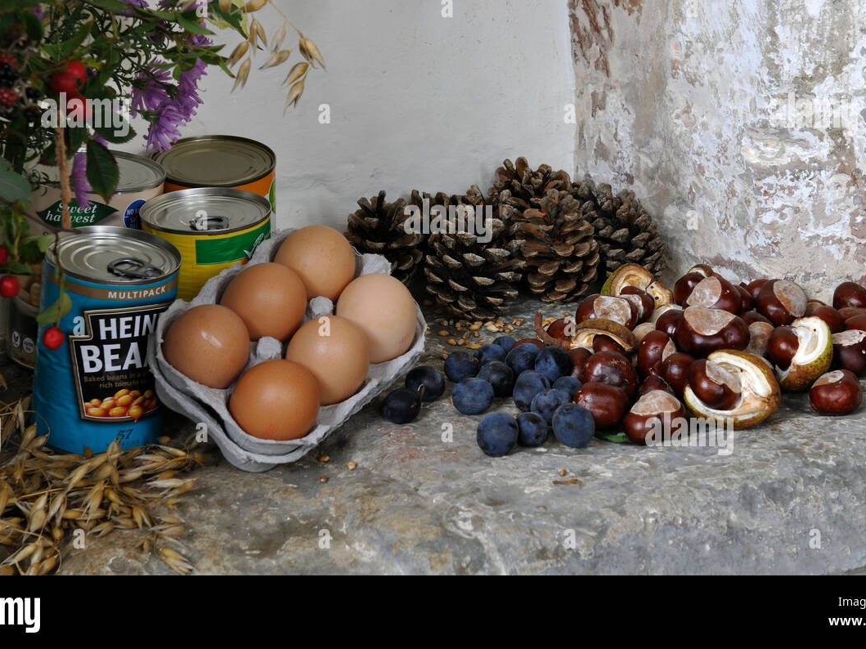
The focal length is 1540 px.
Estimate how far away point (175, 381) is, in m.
0.841
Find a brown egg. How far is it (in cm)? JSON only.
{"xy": [332, 355], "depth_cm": 85.9}
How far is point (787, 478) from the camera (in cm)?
83.3
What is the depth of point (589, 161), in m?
1.189
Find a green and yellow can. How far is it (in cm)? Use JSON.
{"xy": [208, 230], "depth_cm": 89.8}
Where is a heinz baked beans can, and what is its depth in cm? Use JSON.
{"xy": [103, 339], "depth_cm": 82.2}
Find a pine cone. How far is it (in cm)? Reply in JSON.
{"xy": [473, 261], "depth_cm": 104.0}
